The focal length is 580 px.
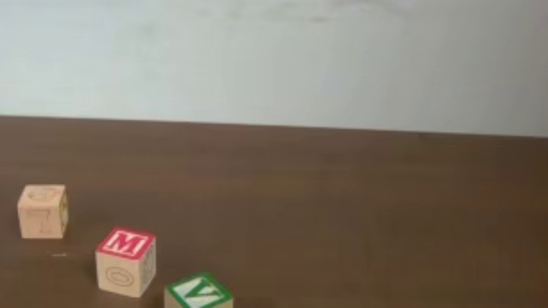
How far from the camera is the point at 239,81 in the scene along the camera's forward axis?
60.8cm

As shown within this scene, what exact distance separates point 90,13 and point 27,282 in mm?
304

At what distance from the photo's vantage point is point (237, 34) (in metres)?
0.59

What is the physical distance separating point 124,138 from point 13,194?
140 millimetres

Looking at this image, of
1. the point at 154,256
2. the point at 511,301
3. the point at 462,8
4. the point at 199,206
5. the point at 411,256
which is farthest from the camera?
the point at 462,8

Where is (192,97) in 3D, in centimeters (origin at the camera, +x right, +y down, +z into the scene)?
(-8.7, -5.9, 61.2)

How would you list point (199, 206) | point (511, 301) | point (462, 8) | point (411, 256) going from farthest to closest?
point (462, 8) → point (199, 206) → point (411, 256) → point (511, 301)

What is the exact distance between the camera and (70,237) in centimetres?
41.5

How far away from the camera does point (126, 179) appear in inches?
19.65

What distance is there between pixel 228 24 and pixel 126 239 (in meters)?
0.29

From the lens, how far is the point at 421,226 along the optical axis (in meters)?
0.47

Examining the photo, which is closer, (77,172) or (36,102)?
(77,172)

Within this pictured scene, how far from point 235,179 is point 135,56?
0.18 m

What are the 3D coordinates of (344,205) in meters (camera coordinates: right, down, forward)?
(0.056, 0.043, 0.493)

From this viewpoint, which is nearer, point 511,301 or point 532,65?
point 511,301

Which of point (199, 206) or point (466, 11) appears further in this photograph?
point (466, 11)

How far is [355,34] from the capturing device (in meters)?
0.60

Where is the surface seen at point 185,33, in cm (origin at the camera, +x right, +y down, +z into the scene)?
(-9.0, -12.1, 58.3)

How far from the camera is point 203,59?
596mm

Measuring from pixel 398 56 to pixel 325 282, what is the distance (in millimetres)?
292

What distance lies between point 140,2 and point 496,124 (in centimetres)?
38.7

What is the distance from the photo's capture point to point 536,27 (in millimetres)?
605

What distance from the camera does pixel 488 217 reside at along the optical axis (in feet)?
1.62
